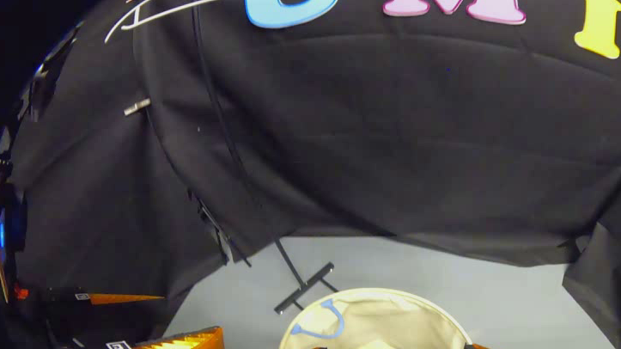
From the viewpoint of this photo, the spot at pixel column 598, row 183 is 56.8 cm away.
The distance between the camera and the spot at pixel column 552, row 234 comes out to 76.0 cm.
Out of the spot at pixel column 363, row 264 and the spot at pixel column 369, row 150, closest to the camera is the spot at pixel column 369, row 150.
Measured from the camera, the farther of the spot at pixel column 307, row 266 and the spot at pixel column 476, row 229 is the spot at pixel column 307, row 266.
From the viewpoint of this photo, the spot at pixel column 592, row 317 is 49.8 cm away.
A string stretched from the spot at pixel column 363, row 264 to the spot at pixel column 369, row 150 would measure 59.0 cm.
